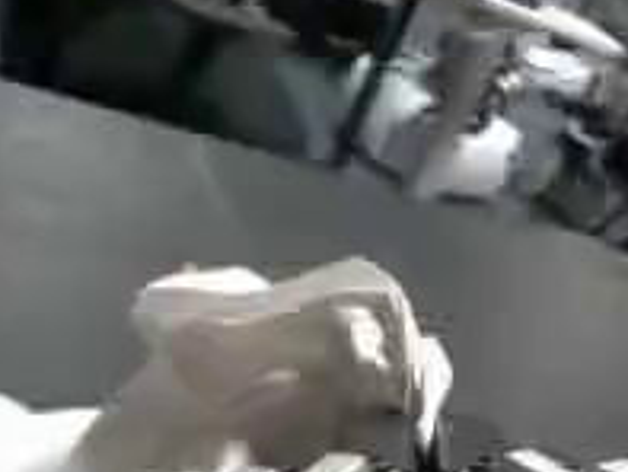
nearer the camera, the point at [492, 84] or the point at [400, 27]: The point at [492, 84].
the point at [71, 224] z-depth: 0.51 meters.
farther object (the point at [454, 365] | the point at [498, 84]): The point at [498, 84].
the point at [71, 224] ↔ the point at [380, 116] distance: 2.60 meters.
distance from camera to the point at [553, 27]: 1.71 meters.
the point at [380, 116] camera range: 3.07 meters.
